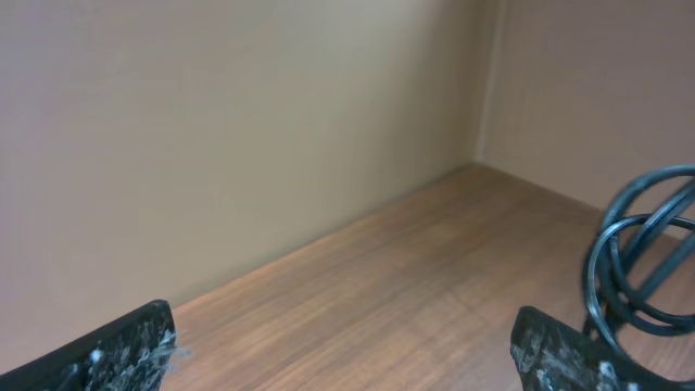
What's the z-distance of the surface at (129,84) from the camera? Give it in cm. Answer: 47.3 centimeters.
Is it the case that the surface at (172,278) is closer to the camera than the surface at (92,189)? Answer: No.
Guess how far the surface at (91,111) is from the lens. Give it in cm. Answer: 45.9 centimeters.
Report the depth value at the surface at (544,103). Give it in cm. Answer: 85.2 centimeters.
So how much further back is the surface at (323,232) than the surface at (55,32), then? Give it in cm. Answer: 40.5 centimeters.
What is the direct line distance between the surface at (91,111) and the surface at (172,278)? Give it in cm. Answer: 31.0 centimeters.
